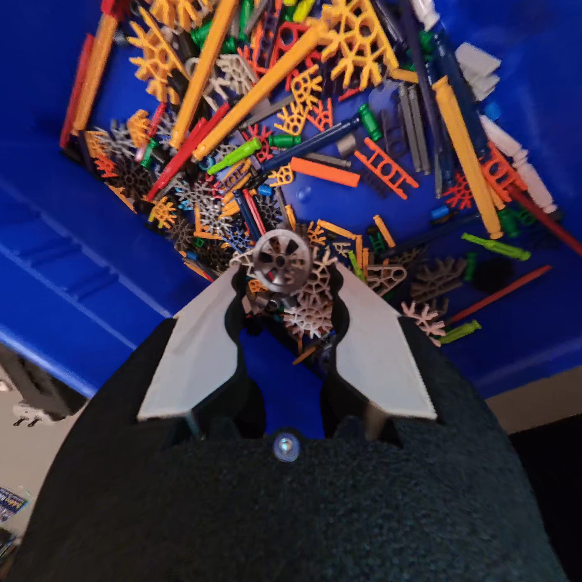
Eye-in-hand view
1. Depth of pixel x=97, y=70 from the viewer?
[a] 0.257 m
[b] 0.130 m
b
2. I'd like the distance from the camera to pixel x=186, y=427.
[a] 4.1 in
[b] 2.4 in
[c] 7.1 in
b
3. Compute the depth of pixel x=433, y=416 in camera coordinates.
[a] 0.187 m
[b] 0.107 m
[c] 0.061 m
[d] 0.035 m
c
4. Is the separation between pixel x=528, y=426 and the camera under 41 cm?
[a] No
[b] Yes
b
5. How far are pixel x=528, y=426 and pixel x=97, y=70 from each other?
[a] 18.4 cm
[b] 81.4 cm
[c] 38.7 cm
c
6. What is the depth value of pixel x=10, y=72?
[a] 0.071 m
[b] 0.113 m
b
